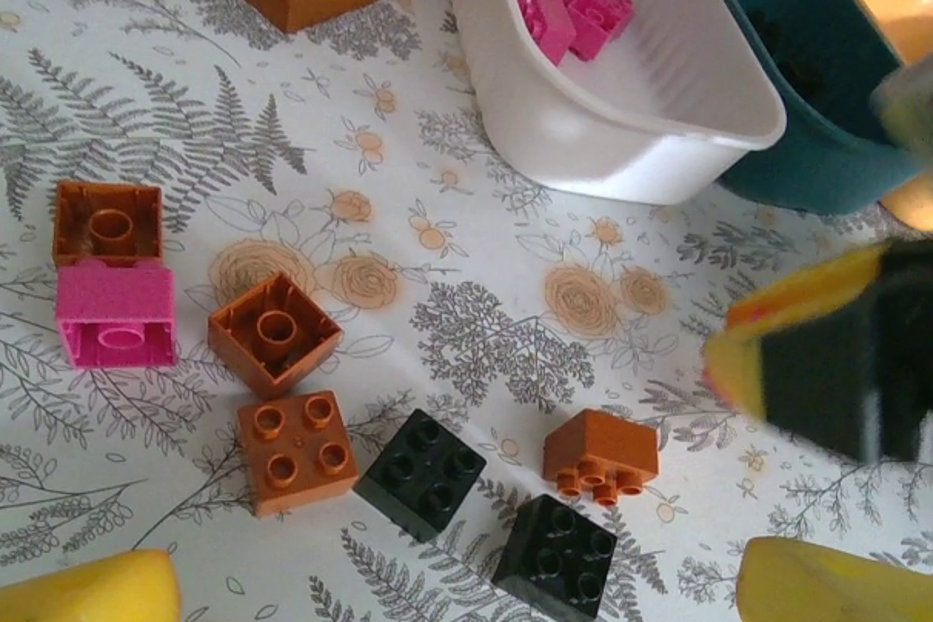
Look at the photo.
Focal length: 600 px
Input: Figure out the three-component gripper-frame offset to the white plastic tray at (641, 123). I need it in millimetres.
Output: right: 84 mm, then up: 49 mm, then forward: 213 mm
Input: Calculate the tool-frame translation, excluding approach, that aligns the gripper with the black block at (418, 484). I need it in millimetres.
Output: left: 11 mm, then down: 52 mm
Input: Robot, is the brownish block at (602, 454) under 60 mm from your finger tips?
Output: no
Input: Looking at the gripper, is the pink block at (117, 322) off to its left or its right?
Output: left
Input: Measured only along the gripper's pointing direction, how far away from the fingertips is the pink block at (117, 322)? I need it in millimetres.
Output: 92 mm
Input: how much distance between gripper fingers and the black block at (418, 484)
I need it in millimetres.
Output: 104 mm
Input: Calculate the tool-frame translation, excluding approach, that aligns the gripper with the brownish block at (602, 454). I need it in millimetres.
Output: right: 54 mm, then down: 53 mm
